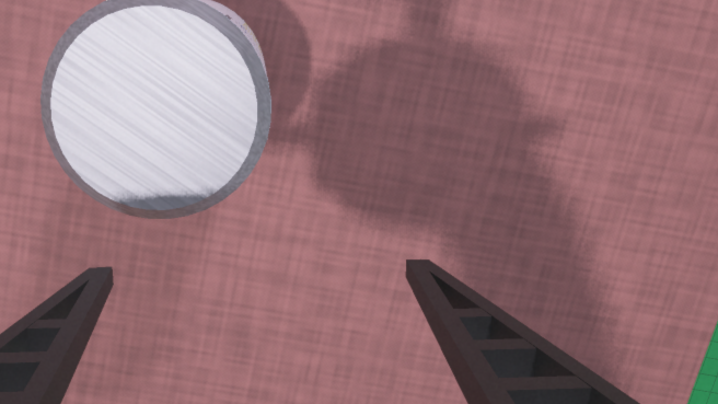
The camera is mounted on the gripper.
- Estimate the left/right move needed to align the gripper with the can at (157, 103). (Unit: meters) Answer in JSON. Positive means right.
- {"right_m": -0.028}
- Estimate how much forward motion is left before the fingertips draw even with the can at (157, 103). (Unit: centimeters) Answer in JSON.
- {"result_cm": 5.8}
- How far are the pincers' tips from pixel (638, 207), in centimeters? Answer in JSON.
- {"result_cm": 25.9}
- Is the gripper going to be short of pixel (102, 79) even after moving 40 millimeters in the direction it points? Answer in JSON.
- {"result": true}
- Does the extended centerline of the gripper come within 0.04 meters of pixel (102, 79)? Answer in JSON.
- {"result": false}
